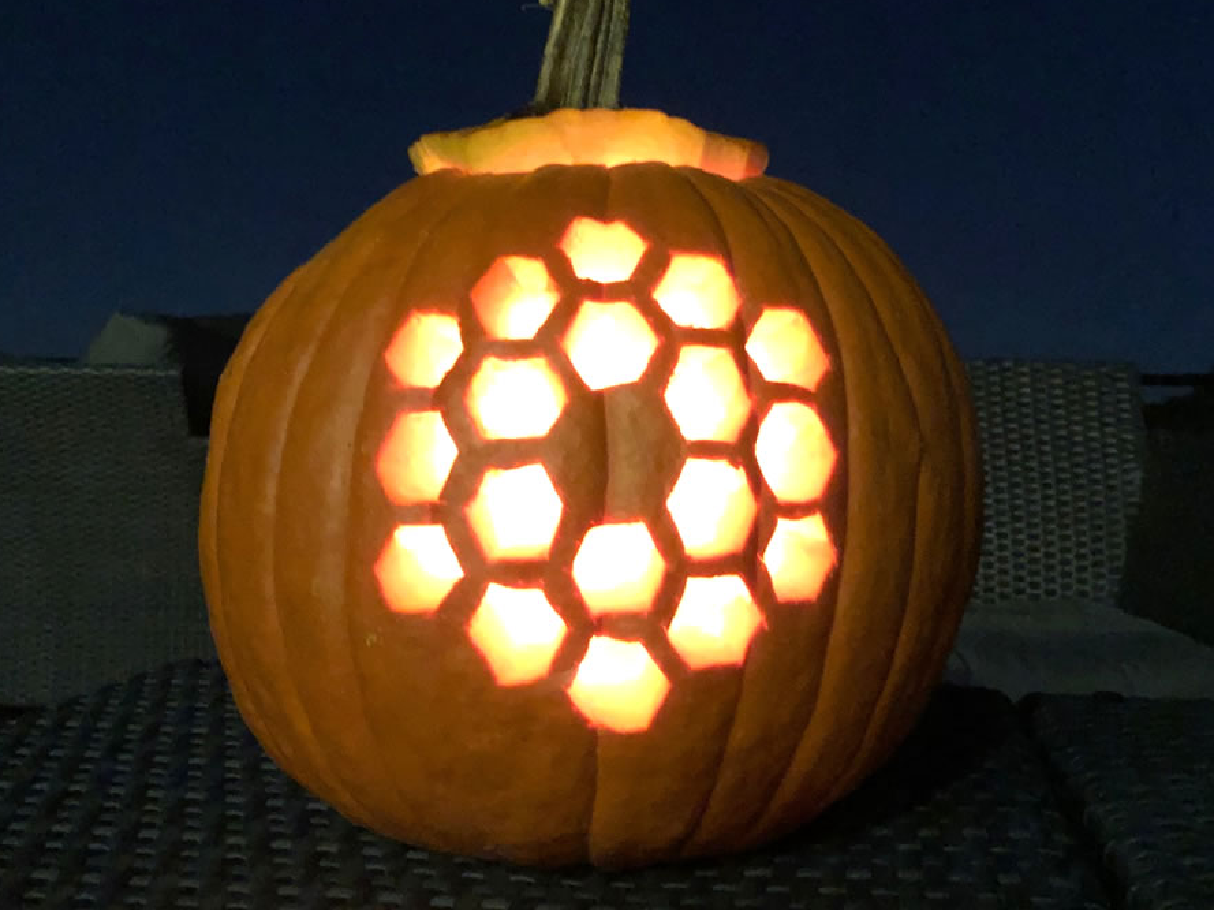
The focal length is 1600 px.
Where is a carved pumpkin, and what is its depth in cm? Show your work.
Location: (589, 502)
Edge pixels: (217, 644), (955, 360)
Apparent span = √((955 − 217)² + (644 − 360)²) = 791 px
Physical span ≈ 28.9 cm
Depth = focal length × physical span / apparent span = 1600 × 28.9 / 791 = 58.5 cm
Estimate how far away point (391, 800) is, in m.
0.593
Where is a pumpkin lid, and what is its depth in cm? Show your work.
Location: (586, 145)
Edge pixels: (408, 150), (761, 145)
Apparent span = √((761 − 408)² + (150 − 145)²) = 353 px
Physical span ≈ 14.0 cm
Depth = focal length × physical span / apparent span = 1600 × 14.0 / 353 = 63.5 cm
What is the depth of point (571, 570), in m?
0.558
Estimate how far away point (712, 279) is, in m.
0.594
